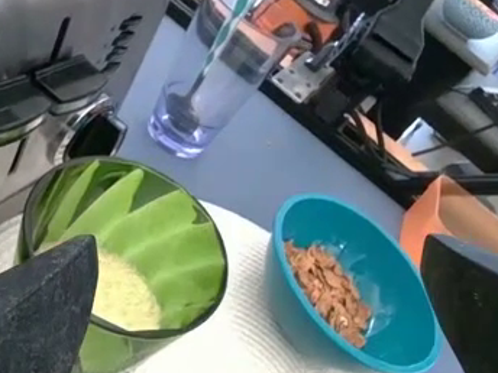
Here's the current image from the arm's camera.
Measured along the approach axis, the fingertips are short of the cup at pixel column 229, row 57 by 29.3 cm.
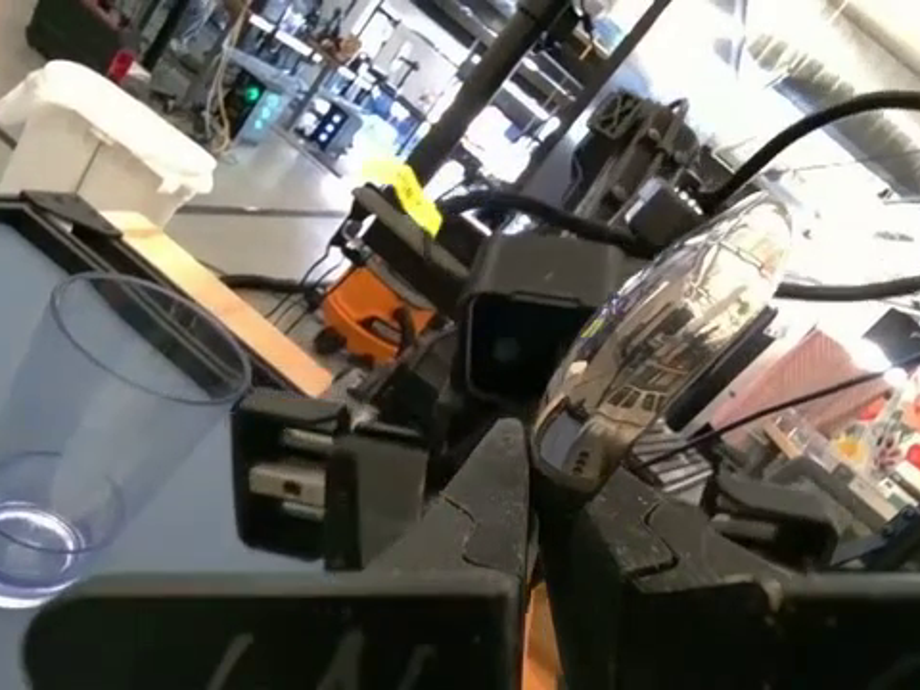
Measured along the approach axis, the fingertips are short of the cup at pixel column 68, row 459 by 12.5 cm.
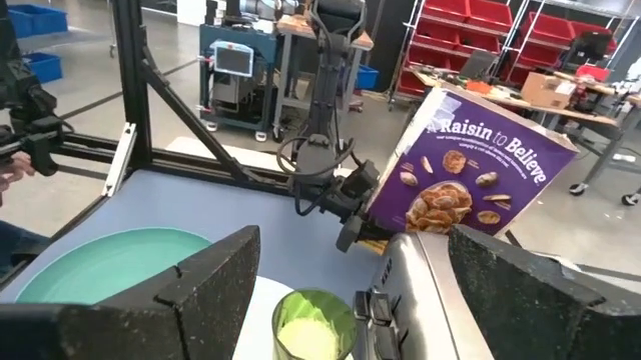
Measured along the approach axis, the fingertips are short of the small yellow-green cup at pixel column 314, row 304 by 19.9 cm.
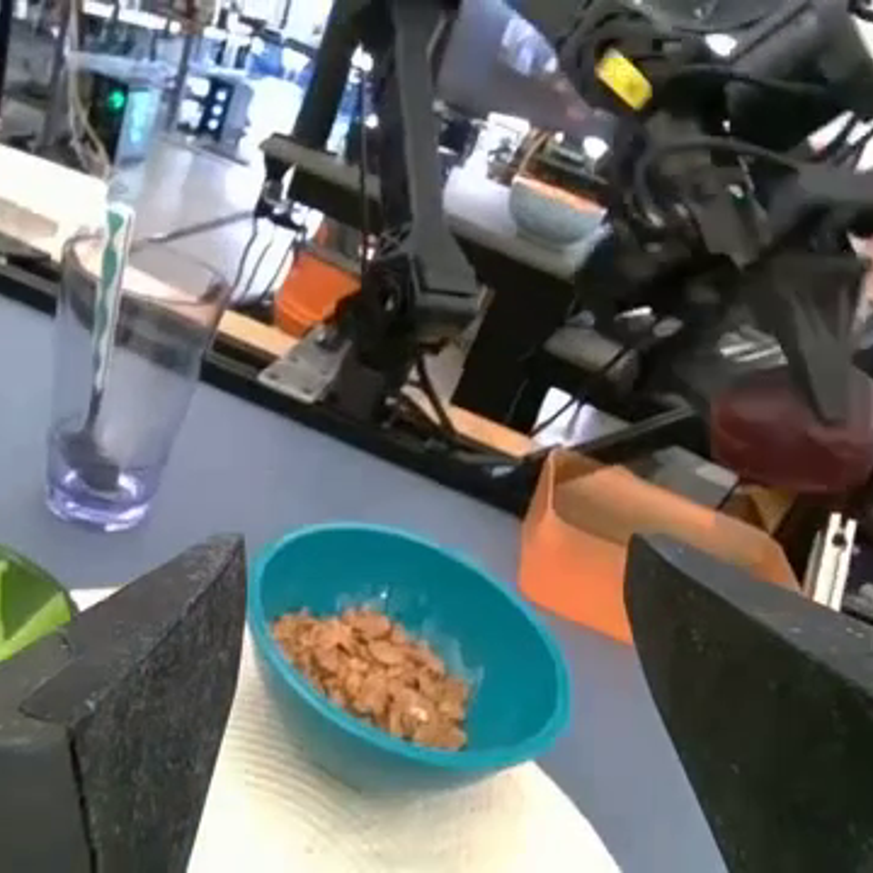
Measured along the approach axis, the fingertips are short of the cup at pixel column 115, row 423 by 30.6 cm.
